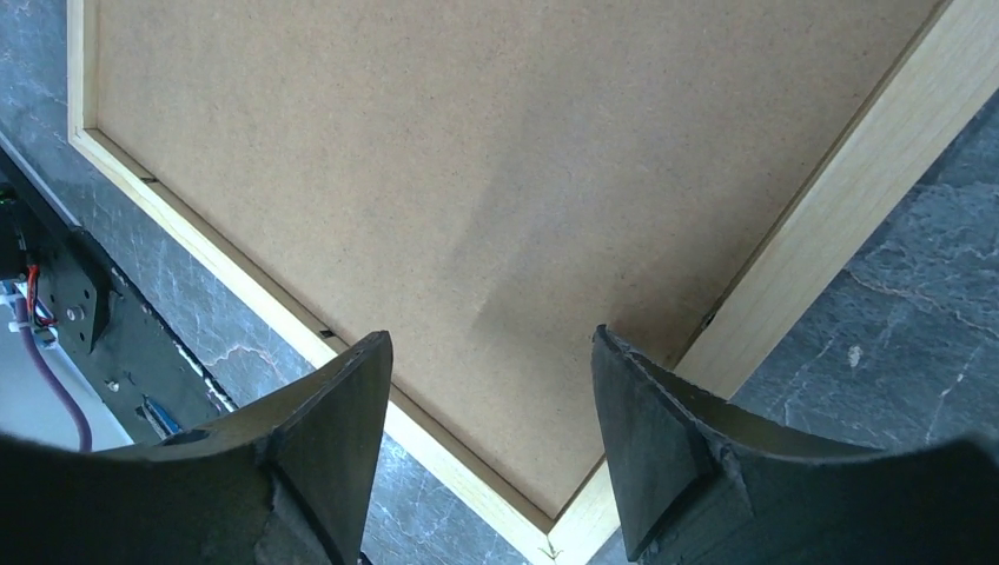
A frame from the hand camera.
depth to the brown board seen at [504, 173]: 156 millimeters
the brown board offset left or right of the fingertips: Right 4 millimeters
